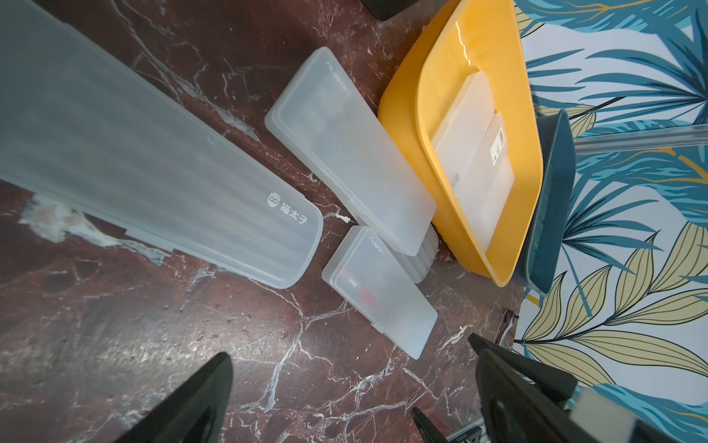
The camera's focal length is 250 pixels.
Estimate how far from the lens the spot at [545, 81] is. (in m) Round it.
0.58
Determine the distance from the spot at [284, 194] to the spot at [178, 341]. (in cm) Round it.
13
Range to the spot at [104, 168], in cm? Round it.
13
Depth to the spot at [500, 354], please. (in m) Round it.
0.22
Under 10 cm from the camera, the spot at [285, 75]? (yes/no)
No
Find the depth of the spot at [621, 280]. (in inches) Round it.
24
